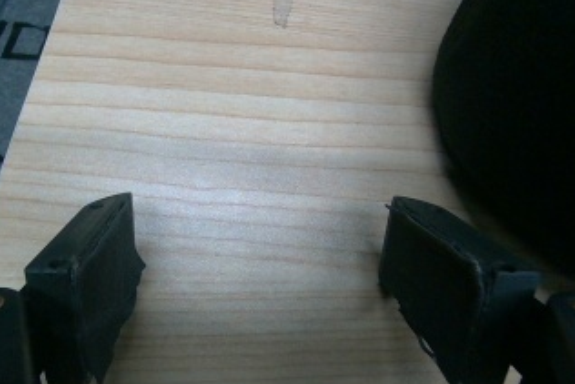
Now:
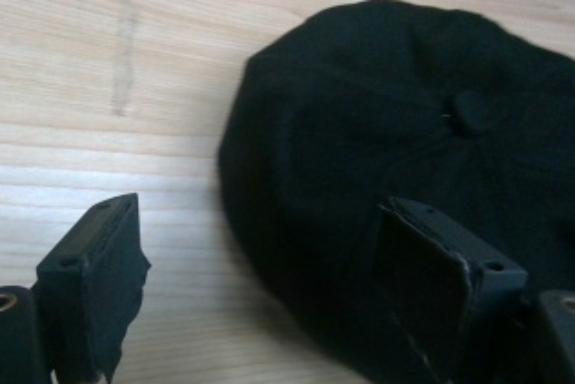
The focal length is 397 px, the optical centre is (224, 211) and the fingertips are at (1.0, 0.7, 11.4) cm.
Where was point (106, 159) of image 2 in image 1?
[268, 80]
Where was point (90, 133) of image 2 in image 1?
[244, 48]
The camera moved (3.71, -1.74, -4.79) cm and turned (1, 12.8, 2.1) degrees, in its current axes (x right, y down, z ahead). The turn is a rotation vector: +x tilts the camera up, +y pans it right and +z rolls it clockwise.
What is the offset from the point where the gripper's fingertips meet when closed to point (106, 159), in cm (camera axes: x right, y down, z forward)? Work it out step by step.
Match in image 1: (268, 80)
Lens distortion: small
Without the rotation = (268, 80) rotated by (-1, -12.8, -2.1) degrees = (174, 88)
Disparity in y = 88 - 159 = -71 px
Pixels from centre = 88 - 211 = -123 px
Depth = (focal length × move down - pixels from centre × move ahead) / disparity = (397 × (-1.74) - (-123) × (-4.79)) / (-71) = (-690.78 - 589.17) / (-71) = -1279.95 / (-71) = 18.0 cm
Right of the camera = (x - centre x) × depth / focal length = (106 - 224) × 18.0 / 397 = -5.4 cm
Down from the camera = (y - centre y) × depth / focal length = (159 - 211) × 18.0 / 397 = -2.4 cm
Offset = (right, down, depth) - fingertips = (-5.4, -2.4, 18.0) - (1.0, 0.7, 11.4) = (-6.4, -3.1, 6.6) cm
Between the fingers? no
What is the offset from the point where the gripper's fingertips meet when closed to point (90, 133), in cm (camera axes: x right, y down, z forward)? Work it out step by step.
Match in image 1: (244, 48)
Lens distortion: small
Without the rotation = (244, 48) rotated by (-1, -12.8, -2.1) degrees = (149, 55)
Disparity in y = 55 - 133 = -78 px
Pixels from centre = 55 - 211 = -156 px
Depth = (focal length × move down - pixels from centre × move ahead) / disparity = (397 × (-1.74) - (-156) × (-4.79)) / (-78) = (-690.78 - 747.24) / (-78) = -1438.02 / (-78) = 18.4 cm
Right of the camera = (x - centre x) × depth / focal length = (90 - 224) × 18.4 / 397 = -6.2 cm
Down from the camera = (y - centre y) × depth / focal length = (133 - 211) × 18.4 / 397 = -3.6 cm
Offset = (right, down, depth) - fingertips = (-6.2, -3.6, 18.4) - (1.0, 0.7, 11.4) = (-7.2, -4.3, 7.0) cm
Between the fingers? no
